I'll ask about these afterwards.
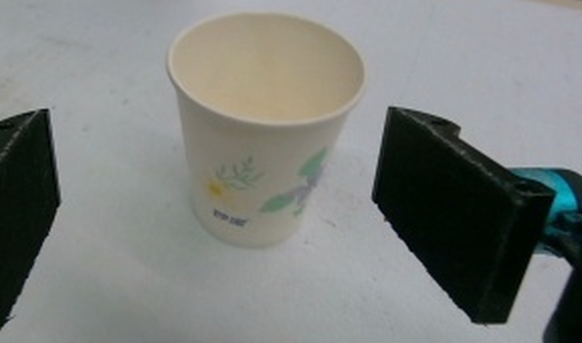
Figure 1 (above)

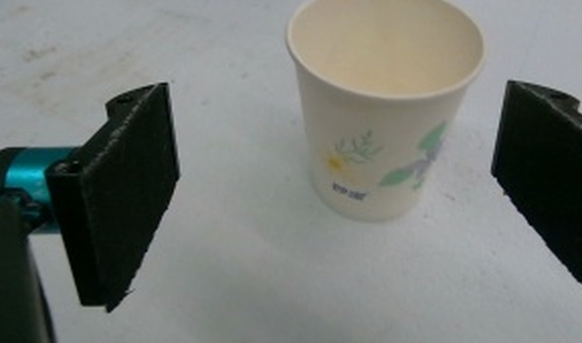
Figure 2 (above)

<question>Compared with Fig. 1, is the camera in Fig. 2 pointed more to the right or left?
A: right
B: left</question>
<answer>B</answer>
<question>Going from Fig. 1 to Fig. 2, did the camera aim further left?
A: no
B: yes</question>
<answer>B</answer>
